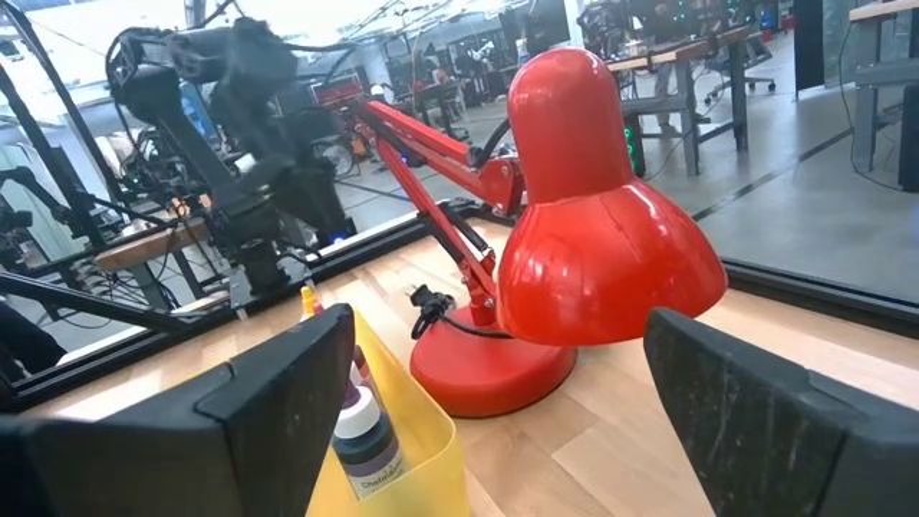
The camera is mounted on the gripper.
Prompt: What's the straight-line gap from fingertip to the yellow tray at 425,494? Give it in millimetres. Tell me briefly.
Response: About 181 mm.

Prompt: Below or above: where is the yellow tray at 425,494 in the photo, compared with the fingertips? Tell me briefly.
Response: The yellow tray at 425,494 appears below the fingertips in the photo.

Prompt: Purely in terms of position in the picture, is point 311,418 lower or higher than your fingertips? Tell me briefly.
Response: In the picture, point 311,418 appears lower than the fingertips.

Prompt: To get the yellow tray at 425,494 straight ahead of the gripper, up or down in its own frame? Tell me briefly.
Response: It's down in the gripper's frame.

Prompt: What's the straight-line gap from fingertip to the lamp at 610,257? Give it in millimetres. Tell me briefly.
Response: About 123 mm.

